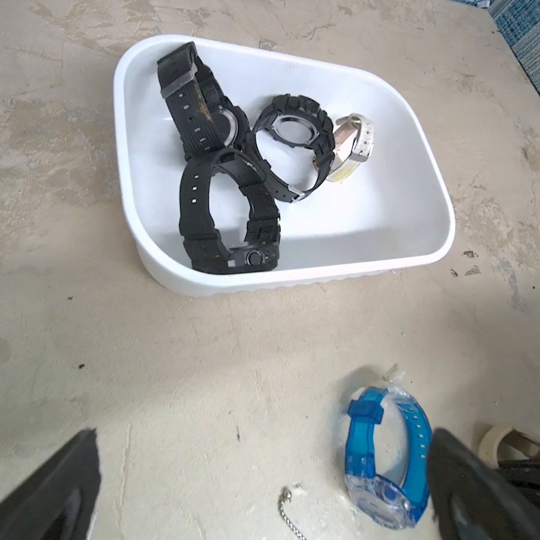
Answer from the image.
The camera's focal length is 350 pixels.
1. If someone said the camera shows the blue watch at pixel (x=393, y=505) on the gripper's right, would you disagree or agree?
agree
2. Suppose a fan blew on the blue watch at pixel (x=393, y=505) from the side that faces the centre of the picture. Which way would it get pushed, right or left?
right
